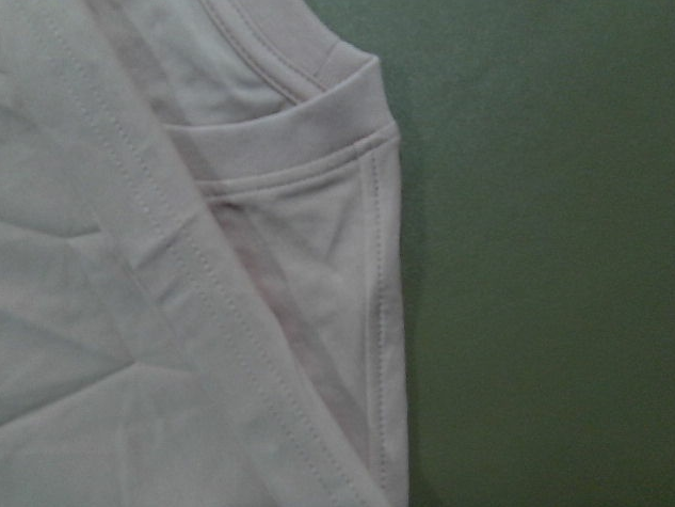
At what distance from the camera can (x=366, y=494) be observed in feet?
0.474

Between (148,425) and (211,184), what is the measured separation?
0.074m

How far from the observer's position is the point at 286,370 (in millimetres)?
145

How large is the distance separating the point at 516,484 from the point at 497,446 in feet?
0.041

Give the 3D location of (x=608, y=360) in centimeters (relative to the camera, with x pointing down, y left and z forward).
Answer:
(3.2, -8.0, 14.6)

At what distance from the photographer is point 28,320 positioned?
0.146 metres

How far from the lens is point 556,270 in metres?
0.146

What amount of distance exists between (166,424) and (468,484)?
0.299 feet

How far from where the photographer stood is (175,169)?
0.467 ft

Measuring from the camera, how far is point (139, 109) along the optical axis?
14.3 cm

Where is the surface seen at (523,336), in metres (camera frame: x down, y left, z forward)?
(0.025, -0.055, 0.146)

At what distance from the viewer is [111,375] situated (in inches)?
5.73

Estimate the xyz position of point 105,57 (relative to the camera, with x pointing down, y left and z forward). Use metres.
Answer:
(-0.057, 0.068, 0.143)

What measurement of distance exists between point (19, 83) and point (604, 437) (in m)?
0.201

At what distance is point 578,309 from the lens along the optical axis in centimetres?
14.6

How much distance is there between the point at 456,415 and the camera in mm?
146

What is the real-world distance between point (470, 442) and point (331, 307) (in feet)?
0.189

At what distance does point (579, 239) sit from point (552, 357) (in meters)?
0.036
